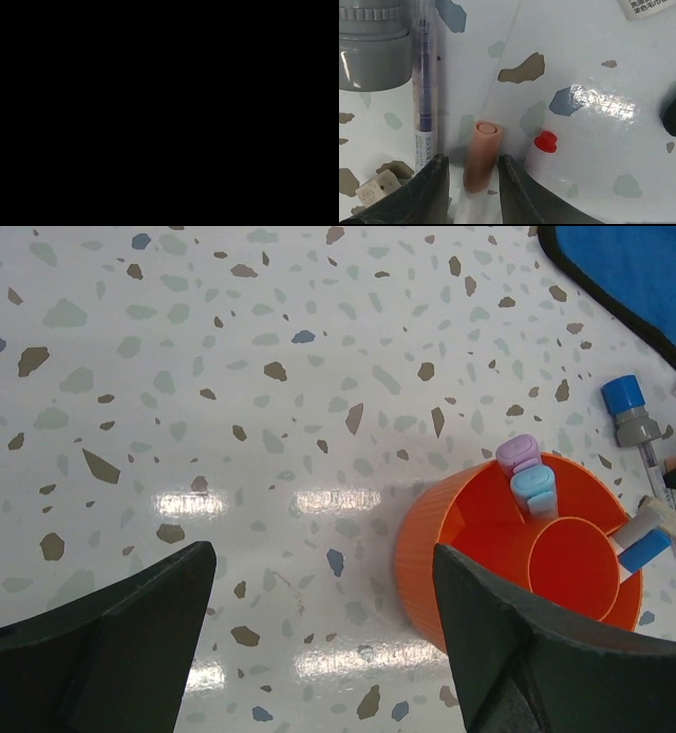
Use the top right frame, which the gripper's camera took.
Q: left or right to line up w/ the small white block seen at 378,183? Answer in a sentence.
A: That's left.
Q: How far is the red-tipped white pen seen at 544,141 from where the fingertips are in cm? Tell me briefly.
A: roughly 3.3 cm
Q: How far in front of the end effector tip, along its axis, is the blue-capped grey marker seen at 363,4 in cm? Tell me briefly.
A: Approximately 1.1 cm.
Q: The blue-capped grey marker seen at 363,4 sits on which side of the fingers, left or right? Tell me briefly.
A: Going by the photo, left.
